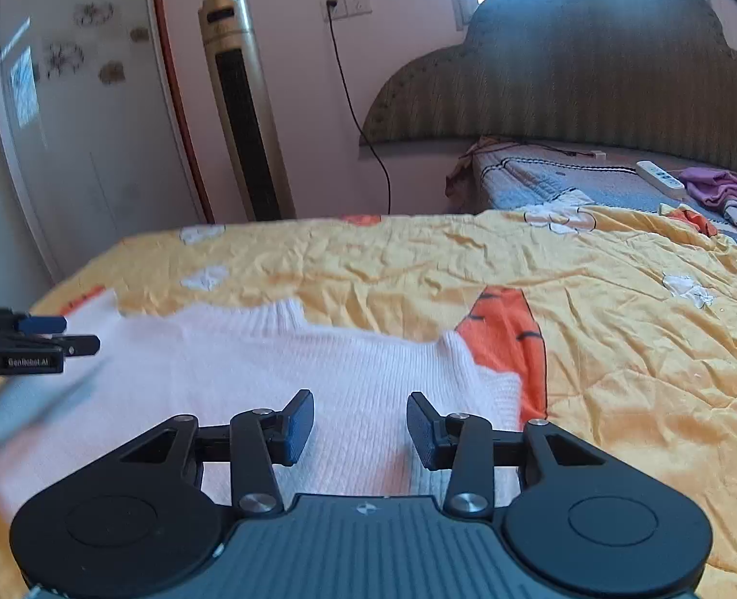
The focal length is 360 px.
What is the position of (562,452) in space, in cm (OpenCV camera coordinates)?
(4.7, 3.6, 7.3)

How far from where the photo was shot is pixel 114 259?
1.904 feet

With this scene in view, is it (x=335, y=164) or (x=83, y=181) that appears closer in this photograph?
(x=83, y=181)

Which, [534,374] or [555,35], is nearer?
[534,374]

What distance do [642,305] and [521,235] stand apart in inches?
7.35

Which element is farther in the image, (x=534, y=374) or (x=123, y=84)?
(x=123, y=84)

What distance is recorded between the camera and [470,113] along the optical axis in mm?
1044

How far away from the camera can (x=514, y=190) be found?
670 millimetres

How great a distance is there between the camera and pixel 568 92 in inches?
36.00

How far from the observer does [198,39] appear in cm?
102.9

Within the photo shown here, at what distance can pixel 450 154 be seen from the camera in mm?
1138

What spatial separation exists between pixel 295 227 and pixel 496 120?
87.3 centimetres

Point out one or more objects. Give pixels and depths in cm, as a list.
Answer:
- white door (79,149): 78.4 cm
- tower fan (244,121): 76.4 cm
- padded headboard (587,87): 88.2 cm

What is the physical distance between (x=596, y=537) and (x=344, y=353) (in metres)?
0.221

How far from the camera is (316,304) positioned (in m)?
0.343

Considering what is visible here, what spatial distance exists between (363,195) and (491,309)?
1.062 m

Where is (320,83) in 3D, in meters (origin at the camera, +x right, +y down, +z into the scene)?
(-0.162, -0.748, 1.083)

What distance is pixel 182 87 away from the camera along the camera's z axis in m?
1.158
